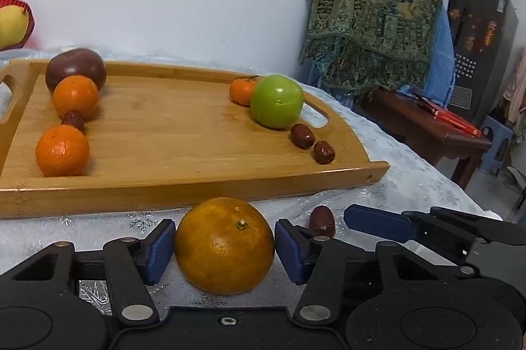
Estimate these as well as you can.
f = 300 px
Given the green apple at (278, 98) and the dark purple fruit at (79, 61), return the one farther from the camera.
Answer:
the green apple
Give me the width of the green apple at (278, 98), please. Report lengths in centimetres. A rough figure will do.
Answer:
6 centimetres
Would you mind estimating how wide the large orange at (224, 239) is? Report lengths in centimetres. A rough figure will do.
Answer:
5 centimetres
